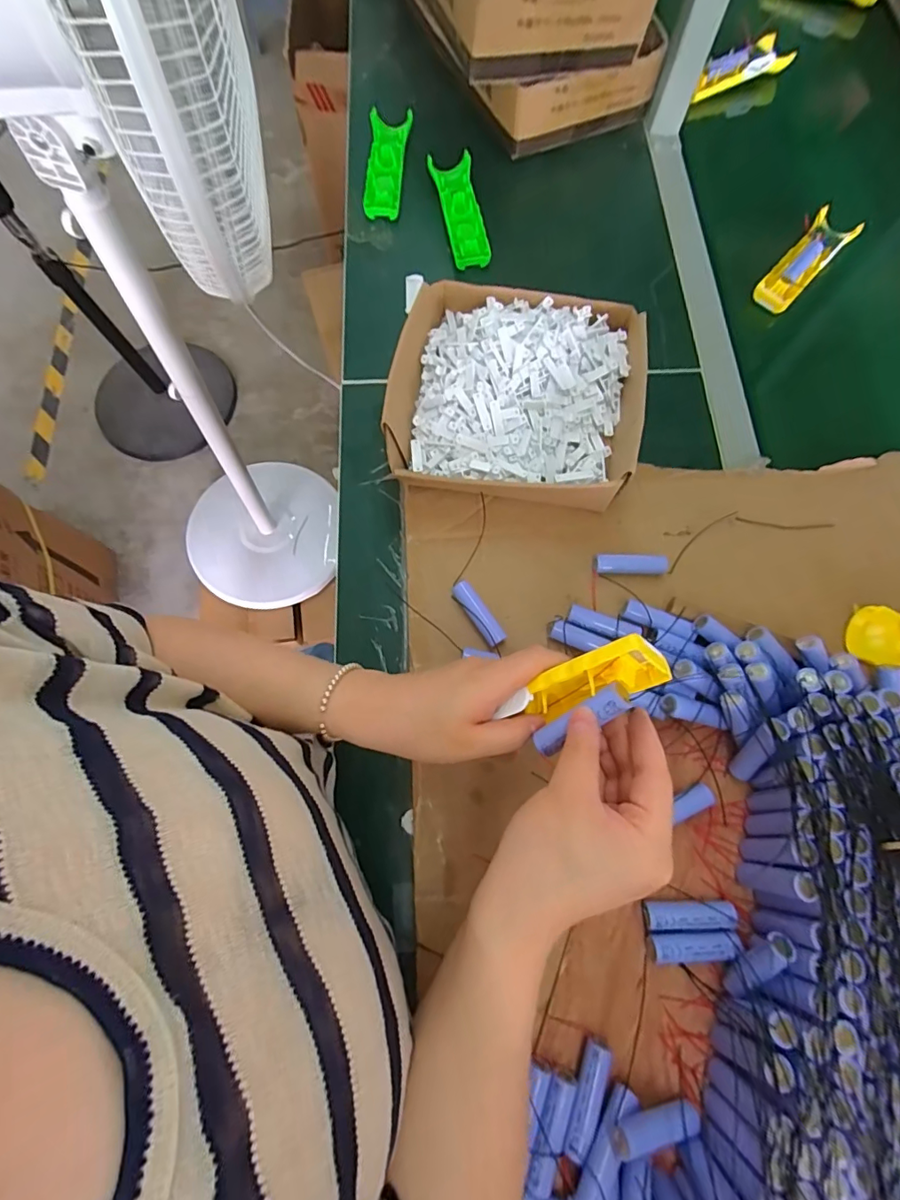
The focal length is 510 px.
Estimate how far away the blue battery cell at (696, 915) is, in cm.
38.3
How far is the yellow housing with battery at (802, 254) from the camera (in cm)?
60.3
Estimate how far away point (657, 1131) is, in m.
0.325
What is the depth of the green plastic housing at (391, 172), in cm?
63.7
